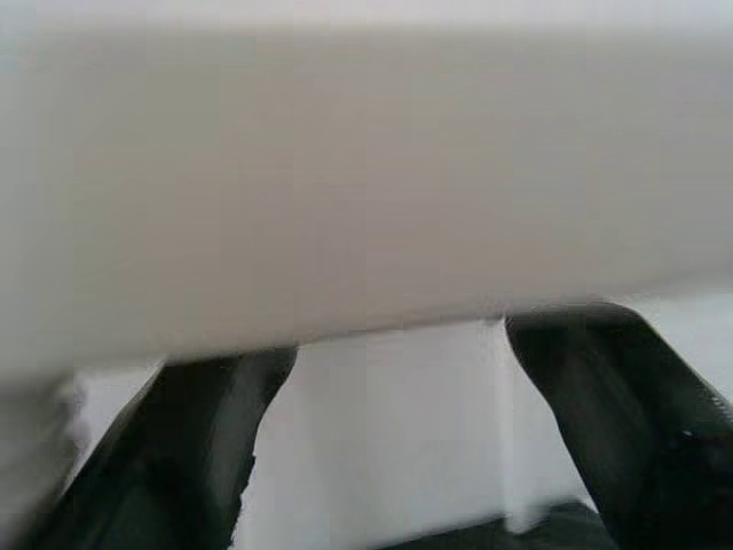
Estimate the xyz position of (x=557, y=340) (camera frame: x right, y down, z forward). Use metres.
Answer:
(0.030, 0.011, 0.076)

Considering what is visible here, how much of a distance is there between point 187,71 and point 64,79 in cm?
1.3

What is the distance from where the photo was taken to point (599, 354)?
0.067 metres

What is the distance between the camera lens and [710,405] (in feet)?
0.186

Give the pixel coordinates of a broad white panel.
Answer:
(344,173)

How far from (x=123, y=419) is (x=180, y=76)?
45mm

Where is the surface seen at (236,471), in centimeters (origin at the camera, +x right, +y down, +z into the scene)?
(-2.0, 3.0, 6.9)

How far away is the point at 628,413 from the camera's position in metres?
0.063

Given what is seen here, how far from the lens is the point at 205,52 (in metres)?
0.054

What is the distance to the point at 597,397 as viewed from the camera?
0.068 meters

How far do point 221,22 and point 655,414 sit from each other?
71mm

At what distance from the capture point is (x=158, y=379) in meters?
0.064

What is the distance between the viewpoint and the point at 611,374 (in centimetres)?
6.5

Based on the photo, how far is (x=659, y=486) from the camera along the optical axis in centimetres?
6.0
